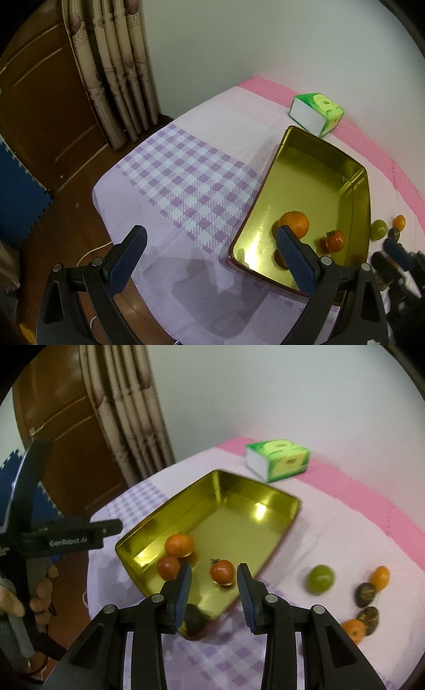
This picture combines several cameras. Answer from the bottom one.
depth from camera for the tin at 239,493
about 311 mm
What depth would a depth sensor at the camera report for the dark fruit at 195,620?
about 175 mm
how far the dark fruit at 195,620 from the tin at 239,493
about 233 mm
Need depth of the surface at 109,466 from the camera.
about 987 mm
